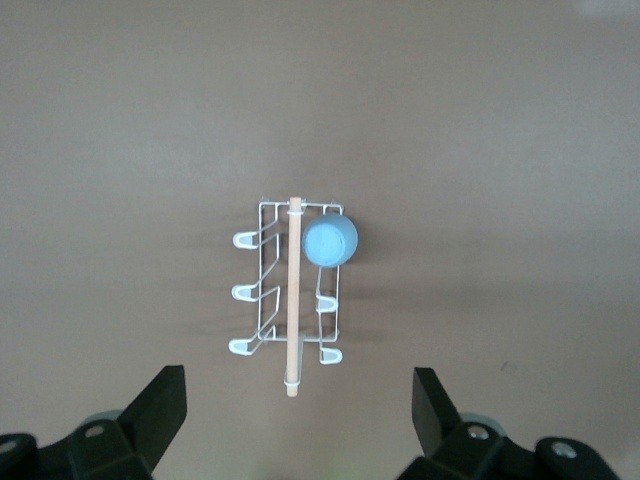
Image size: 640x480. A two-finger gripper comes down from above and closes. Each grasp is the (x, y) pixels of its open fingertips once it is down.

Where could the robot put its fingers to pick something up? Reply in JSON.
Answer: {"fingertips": [[282, 295], [307, 296]]}

